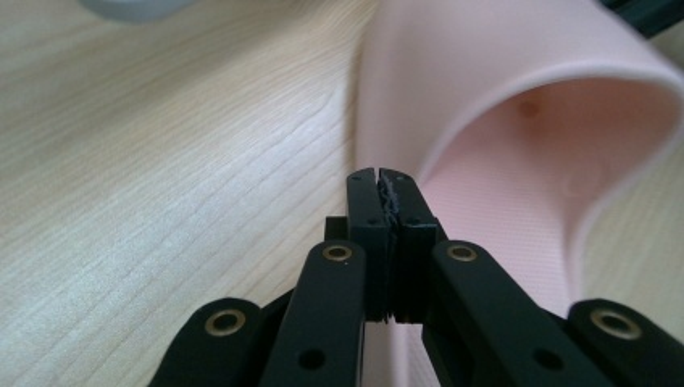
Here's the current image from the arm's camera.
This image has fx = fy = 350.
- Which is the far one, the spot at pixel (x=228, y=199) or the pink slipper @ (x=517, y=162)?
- The pink slipper @ (x=517, y=162)
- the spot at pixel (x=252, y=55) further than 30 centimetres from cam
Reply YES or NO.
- NO
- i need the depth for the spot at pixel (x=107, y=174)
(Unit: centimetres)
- 13 centimetres
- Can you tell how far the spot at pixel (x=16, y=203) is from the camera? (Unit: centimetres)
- 12 centimetres
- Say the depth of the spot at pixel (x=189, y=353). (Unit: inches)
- 2 inches
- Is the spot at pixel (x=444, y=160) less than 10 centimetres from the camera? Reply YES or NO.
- NO
